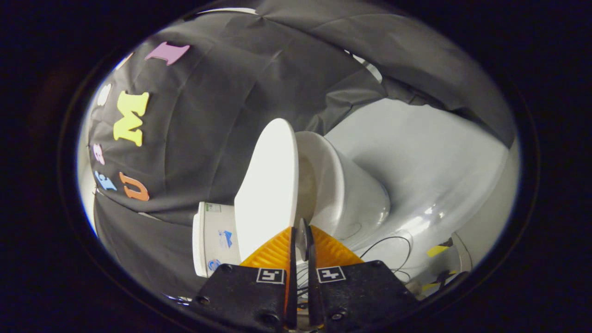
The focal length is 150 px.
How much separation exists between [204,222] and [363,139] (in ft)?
2.803

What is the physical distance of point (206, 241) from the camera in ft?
1.238

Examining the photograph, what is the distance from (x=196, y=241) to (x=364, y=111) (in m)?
1.095

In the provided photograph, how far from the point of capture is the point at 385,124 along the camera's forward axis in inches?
24.95

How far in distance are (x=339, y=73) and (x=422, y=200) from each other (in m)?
0.855

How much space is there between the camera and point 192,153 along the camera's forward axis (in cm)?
80.4

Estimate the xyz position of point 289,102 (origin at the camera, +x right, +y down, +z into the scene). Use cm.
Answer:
(-7.0, -48.1, 86.4)

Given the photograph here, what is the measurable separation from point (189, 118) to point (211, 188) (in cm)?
69.9

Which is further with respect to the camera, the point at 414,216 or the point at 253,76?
the point at 253,76

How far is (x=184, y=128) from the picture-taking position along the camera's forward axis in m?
0.664

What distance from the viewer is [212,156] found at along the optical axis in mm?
899

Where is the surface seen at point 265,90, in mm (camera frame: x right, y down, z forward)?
(-207, -528, 750)

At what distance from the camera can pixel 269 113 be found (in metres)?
0.871

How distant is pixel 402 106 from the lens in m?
0.560

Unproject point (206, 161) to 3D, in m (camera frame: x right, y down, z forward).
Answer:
(-0.661, -0.061, 0.901)

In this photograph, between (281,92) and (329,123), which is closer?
(281,92)

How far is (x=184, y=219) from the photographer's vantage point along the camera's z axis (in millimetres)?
1087

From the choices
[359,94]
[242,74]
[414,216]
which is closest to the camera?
[414,216]

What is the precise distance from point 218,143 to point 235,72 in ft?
1.716

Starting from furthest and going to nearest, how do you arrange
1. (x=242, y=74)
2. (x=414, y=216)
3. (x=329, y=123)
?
1. (x=329, y=123)
2. (x=242, y=74)
3. (x=414, y=216)

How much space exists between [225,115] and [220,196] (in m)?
0.835

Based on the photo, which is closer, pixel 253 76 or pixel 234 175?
pixel 253 76

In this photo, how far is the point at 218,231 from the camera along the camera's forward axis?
0.447 m
